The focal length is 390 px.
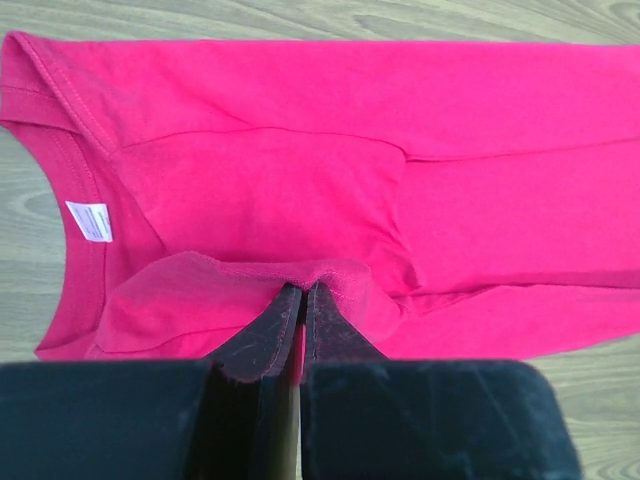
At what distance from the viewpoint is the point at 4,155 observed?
24.7cm

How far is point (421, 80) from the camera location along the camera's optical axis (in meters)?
0.31

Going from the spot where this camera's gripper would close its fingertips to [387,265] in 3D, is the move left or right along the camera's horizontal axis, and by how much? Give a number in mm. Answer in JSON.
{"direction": "right", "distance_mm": 56}

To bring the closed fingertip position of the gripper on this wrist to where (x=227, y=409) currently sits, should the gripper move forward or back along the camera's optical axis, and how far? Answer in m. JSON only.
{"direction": "back", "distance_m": 0.106}

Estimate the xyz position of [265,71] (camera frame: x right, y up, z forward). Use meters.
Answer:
(-0.042, 0.126, 0.282)

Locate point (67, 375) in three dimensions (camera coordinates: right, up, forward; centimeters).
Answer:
(-2.2, -1.1, 3.4)

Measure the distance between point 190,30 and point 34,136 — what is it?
12.5 centimetres

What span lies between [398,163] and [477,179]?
0.254 feet

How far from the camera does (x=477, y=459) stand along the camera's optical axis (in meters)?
0.03

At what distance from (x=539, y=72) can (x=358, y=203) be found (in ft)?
0.69

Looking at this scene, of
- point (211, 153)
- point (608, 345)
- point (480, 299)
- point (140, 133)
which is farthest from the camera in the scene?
point (608, 345)

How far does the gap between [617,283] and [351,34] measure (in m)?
0.34

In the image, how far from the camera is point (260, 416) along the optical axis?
52 mm

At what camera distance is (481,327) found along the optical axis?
337 millimetres

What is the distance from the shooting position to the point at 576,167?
0.36 meters

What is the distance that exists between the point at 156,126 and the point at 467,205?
248mm

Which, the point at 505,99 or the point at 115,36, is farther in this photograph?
the point at 505,99

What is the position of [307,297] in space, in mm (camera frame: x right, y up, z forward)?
(-5, -17, 125)

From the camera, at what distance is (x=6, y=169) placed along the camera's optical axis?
0.25 meters

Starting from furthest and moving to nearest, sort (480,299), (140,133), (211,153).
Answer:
(480,299) → (211,153) → (140,133)

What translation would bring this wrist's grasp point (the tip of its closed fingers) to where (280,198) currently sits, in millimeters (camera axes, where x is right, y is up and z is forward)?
(-25, 51, 139)

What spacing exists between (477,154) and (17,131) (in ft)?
1.10

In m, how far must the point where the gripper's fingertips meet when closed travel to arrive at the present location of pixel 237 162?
0.16

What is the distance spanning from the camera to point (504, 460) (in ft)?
0.10

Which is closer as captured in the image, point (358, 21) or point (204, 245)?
point (204, 245)

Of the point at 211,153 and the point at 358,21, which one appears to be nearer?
the point at 211,153

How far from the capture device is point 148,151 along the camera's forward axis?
25.7 centimetres
